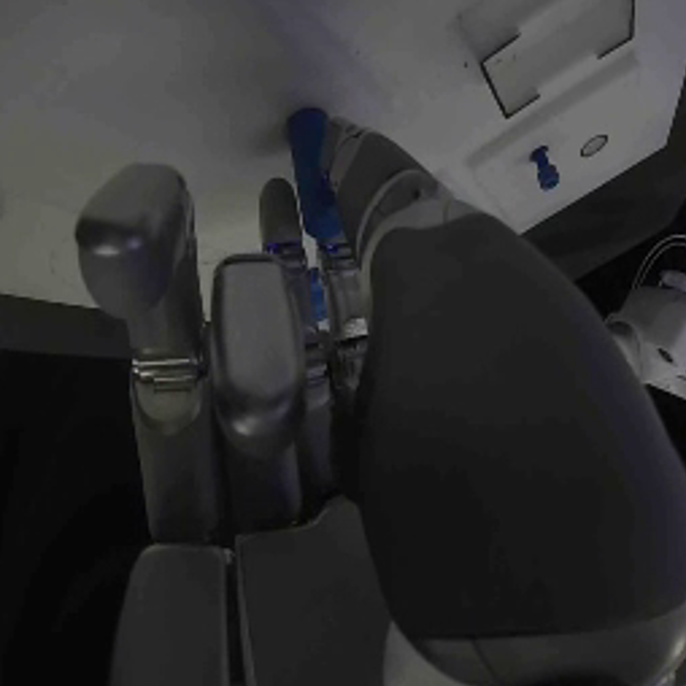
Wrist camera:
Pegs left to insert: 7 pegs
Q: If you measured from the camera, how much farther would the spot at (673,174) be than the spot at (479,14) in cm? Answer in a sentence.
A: In this image, the spot at (673,174) is behind the spot at (479,14) by roughly 19.0 cm.
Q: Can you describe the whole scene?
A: A dark gray robotic hand fills much of the view, with its fingers reaching toward a pale surface and a blue rod-like object by its fingertips. A smaller blue piece lies on the pale surface at the upper right, near some dark outlined markings. The surroundings are dark, and part of a white device shows at the right edge.
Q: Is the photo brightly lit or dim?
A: Dim, with deep shadows
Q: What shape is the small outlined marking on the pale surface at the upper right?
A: A small oval with a dark outline
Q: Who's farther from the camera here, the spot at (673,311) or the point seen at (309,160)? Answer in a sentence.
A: Of the spot at (673,311) and the point seen at (309,160), the one farther from the camera is the spot at (673,311).
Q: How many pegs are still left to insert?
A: 7 pegs
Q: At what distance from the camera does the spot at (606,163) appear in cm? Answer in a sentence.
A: The spot at (606,163) is at a depth of 21.8 cm.
